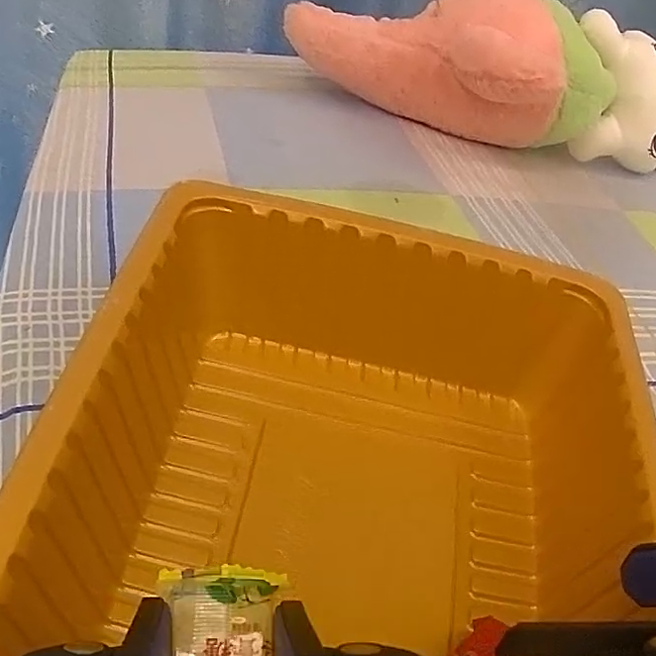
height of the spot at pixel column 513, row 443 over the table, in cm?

0.0

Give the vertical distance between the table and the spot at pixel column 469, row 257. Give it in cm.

6.1

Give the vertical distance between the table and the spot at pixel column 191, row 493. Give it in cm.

0.0

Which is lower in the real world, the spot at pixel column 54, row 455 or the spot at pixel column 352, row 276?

spot at pixel column 352, row 276

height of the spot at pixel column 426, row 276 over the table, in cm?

4.9

